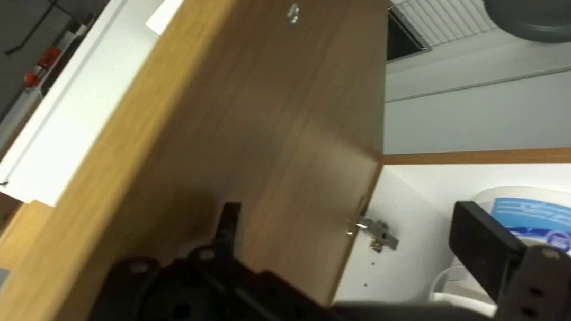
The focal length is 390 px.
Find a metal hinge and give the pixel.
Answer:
(377, 233)

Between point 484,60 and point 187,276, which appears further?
point 484,60

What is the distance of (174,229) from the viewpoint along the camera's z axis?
0.127 m

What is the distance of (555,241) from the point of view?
1.343ft

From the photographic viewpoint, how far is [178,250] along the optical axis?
13.2 centimetres

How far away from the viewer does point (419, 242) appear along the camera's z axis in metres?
0.632

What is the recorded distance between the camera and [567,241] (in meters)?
0.406

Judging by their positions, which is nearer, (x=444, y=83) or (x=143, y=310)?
(x=143, y=310)

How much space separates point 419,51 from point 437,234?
2.157 ft

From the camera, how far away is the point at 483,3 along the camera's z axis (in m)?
0.917

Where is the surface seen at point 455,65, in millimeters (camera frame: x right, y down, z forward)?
(457, -257, 1078)

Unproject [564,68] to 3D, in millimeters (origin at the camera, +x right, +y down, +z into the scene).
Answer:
(577, -191, 837)

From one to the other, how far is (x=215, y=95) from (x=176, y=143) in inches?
0.90

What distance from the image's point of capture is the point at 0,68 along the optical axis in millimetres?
4096

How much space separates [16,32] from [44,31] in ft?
0.915

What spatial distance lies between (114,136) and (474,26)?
106.3cm

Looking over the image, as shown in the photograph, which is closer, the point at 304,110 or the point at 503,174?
the point at 304,110

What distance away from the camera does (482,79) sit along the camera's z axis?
0.987m

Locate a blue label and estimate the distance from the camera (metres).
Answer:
(546, 213), 0.426 metres
